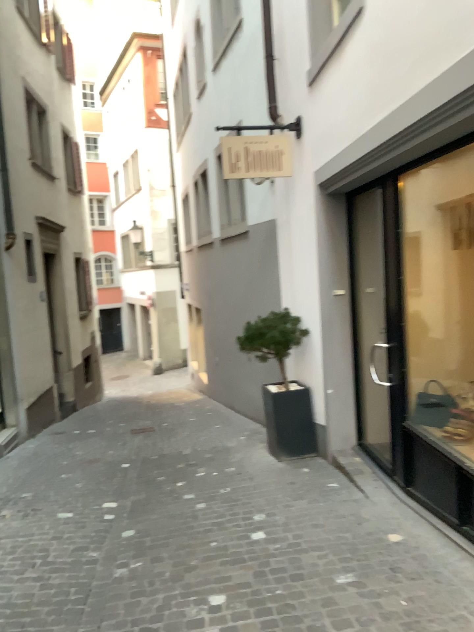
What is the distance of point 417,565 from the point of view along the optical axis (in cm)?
274

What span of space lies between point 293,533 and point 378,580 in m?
0.75

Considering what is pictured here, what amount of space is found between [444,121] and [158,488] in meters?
3.48

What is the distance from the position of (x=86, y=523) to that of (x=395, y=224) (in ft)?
9.89

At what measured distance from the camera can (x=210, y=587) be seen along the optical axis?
2.72 meters

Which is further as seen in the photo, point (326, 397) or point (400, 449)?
point (326, 397)

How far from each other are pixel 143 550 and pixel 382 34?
3567 mm

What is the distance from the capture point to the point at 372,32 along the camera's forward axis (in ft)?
11.7

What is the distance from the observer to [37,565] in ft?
10.2

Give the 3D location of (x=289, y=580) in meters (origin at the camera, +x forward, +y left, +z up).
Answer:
(2.70, -0.27, -1.38)

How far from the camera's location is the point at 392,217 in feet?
12.2

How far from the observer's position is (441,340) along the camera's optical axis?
12.2 feet

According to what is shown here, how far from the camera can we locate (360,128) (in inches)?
150

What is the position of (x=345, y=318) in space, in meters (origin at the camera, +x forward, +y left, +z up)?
(4.83, -1.00, -0.09)

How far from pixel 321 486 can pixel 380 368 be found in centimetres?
119

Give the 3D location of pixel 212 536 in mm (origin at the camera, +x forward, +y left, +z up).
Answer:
(3387, 151, -1449)

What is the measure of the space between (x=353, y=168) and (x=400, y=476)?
2.41 metres

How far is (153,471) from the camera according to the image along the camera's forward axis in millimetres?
4980

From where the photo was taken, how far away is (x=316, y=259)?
4793 millimetres
